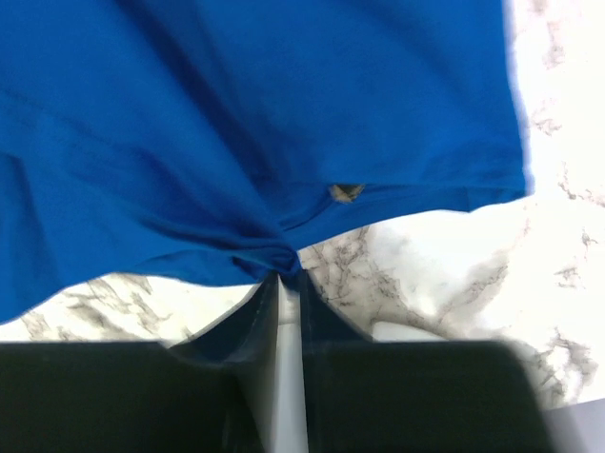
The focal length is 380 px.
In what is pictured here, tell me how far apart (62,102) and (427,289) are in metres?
0.23

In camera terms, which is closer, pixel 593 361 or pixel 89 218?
pixel 89 218

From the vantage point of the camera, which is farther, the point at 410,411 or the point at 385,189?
the point at 385,189

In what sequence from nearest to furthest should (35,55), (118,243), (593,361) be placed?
(35,55) → (118,243) → (593,361)

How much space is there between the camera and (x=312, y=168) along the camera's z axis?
189 millimetres

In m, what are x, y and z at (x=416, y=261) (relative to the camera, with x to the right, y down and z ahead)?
(0.074, 0.022, 0.241)

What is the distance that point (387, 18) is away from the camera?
0.15m

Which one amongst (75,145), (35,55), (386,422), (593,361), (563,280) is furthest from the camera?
(593,361)

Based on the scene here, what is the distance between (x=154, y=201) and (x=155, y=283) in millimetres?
85

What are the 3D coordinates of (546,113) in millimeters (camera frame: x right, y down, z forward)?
(122, -57, 185)

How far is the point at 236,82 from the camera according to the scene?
0.17 m

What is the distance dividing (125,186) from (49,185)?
0.135ft

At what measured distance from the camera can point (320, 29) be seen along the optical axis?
155 mm

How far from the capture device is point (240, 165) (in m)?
0.19

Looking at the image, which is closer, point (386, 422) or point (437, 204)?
point (386, 422)

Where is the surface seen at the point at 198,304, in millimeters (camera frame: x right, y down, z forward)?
(-72, 54, 259)

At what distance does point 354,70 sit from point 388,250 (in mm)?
114

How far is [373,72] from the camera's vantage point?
6.52 inches

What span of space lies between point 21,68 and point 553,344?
1.272 ft

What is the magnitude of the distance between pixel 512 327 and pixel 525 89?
7.35 inches

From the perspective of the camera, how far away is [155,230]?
188 mm

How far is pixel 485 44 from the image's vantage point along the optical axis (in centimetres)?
15.7

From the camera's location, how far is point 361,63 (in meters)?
0.16
